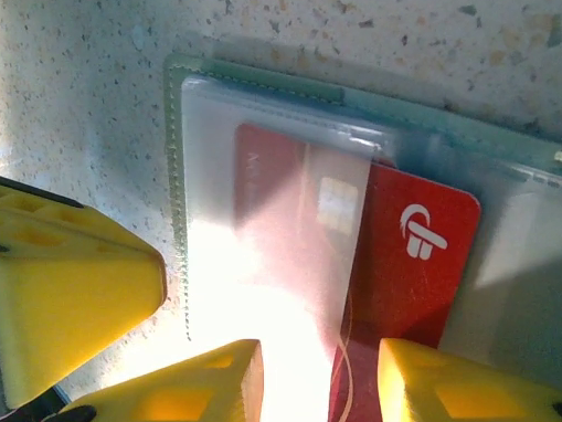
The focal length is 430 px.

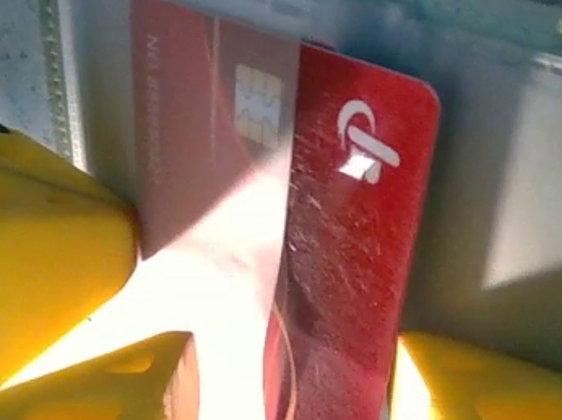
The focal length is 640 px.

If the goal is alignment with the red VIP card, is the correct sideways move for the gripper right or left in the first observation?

right

